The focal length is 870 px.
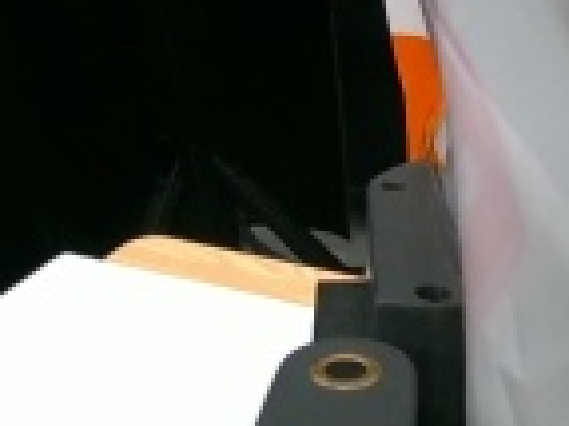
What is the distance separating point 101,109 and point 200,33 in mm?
233

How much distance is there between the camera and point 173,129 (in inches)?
62.64

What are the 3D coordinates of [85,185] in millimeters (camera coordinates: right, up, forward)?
(-321, 46, 1451)

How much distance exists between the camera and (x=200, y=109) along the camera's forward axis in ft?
5.246

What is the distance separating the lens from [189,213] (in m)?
1.667

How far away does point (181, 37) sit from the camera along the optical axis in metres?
1.518

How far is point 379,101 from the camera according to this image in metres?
1.510

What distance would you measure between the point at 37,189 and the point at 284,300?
892 millimetres

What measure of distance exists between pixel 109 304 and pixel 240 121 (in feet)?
3.553

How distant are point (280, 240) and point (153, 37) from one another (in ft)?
1.428

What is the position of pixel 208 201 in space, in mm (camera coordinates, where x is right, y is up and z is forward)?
(-139, 23, 1669)

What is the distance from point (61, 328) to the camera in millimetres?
577

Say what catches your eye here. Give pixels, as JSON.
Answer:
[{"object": "packet", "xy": [559, 280]}]

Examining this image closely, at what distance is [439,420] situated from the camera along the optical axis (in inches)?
3.35

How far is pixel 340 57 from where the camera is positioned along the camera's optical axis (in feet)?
4.886
